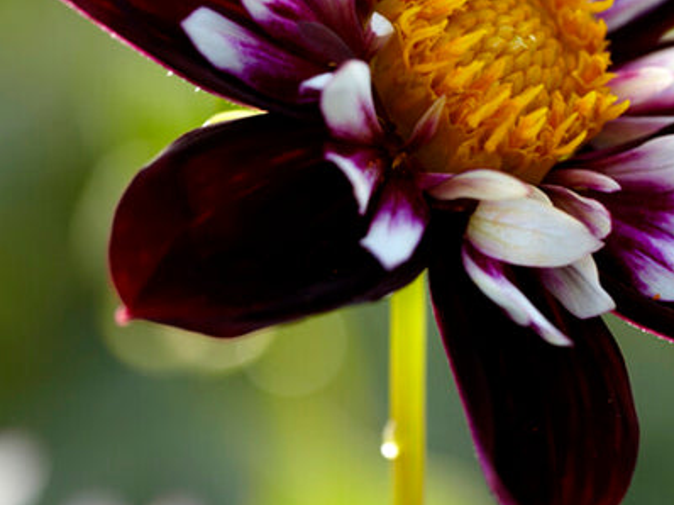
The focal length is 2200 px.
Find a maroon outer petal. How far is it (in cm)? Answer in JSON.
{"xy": [243, 233], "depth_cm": 18.9}
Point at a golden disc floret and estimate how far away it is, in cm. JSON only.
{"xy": [493, 60], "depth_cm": 21.6}
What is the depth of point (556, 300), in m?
0.199
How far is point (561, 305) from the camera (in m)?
0.199
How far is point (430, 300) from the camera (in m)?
0.197
